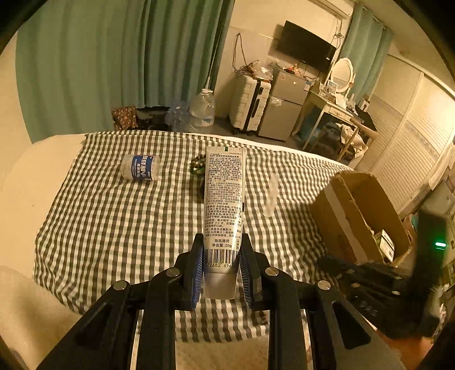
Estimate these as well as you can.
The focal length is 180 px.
- With the white suitcase at (250, 96) as the goal, is the required motion of the grey-and-white checked cloth at (108, 228) to the left or to the right in the image?
= right
- Does the white toothpaste tube need to move down or up in the image so that it reaches the white suitcase at (250, 96)?
= up
- right or left: to end up in the horizontal centre of the frame, which way does the cardboard box at (343, 230) move?
= left
- The grey-and-white checked cloth at (108, 228) stays where it is. Does the white toothpaste tube need to be moved left or right to reach it?
= left
- The cardboard box at (343, 230) is where the white toothpaste tube needs to go. Does it have to move closer to the camera or farther from the camera?
= farther
- right or left: where does the white toothpaste tube have to go to get to the blue label?
= left
- On screen, must the grey-and-white checked cloth at (108, 228) move down or up to reach the white toothpaste tube?
= up
- With the white suitcase at (250, 96) as the reference, is the cardboard box at (343, 230) down or up on screen?
= down
